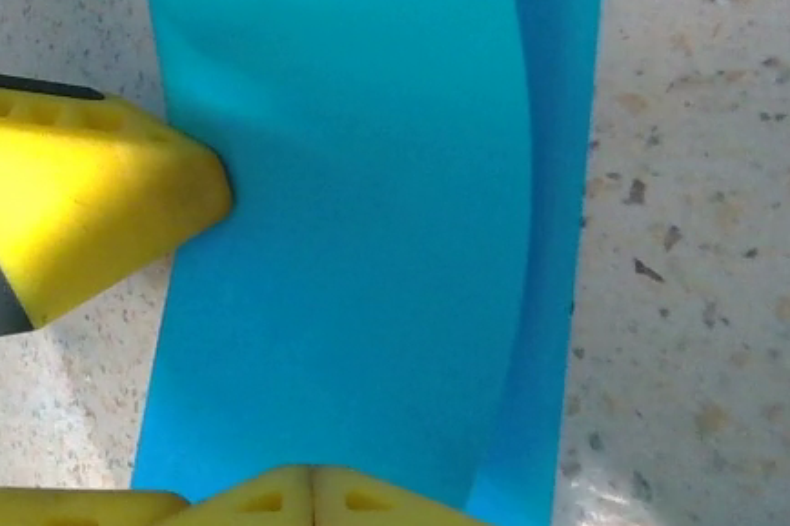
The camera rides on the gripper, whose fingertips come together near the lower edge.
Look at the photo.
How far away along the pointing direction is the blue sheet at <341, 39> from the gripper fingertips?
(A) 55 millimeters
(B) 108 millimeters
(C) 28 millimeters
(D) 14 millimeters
(A) 55 millimeters
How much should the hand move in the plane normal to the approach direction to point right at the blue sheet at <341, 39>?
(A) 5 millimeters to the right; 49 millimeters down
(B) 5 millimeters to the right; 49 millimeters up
(B) 5 millimeters to the right; 49 millimeters up
